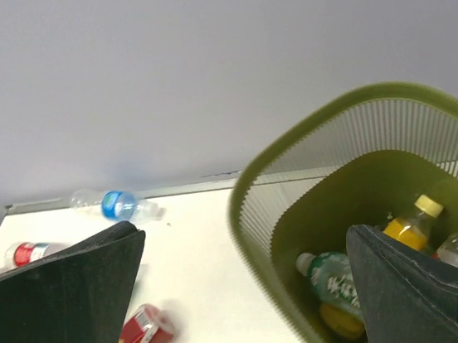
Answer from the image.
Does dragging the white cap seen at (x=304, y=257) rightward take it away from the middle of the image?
yes
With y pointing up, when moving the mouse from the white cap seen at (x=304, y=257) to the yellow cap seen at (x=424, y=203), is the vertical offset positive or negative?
positive
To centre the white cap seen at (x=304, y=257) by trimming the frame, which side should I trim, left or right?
left
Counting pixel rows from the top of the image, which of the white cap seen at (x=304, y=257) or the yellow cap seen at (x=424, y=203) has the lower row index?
the yellow cap
